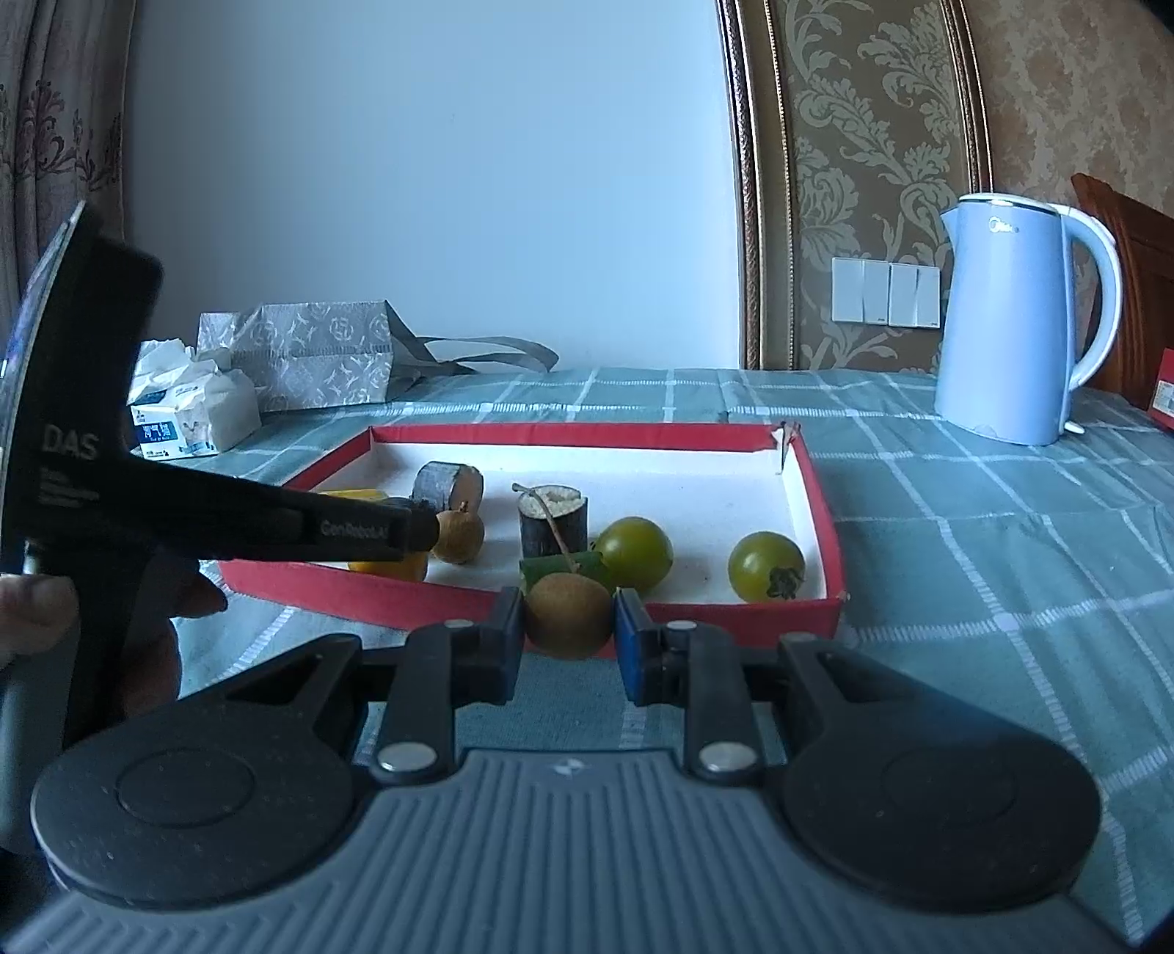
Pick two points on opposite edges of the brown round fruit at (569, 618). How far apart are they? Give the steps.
True span ≈ 2.1 cm
Edges: (569, 572), (569, 658)
Span in the image = 658 - 572 = 86 px
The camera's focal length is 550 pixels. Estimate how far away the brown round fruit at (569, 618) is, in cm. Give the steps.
Distance = focal length · true span / span in the image = 550 · 2.1 / 86 = 13.4 cm
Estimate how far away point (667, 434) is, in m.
0.37
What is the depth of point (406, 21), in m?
0.65
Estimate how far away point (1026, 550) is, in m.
0.24
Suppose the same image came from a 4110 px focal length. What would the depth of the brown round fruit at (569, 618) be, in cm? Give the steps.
Distance = focal length · true span / span in the image = 4110 · 2.1 / 86 = 100.4 cm
